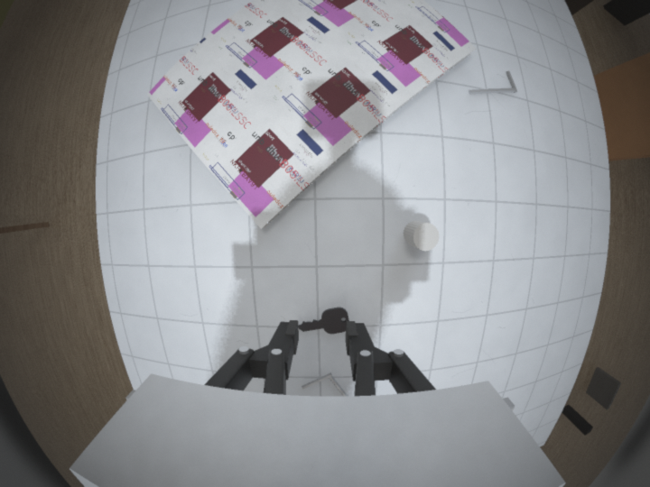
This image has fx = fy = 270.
nearest pick (the cap located at <421, 235>, the hex key located at <324, 378>)	The cap
the book located at <301, 88> depth estimate	7.0 in
range to the spot at <443, 53>	6.7 in
farther item, the spot at <97, 369> vs the spot at <305, 295>	The spot at <97, 369>
d(the spot at <591, 142>, the cap located at <421, 235>)	10.5 in
measured depth of the spot at <119, 271>	8.3 in
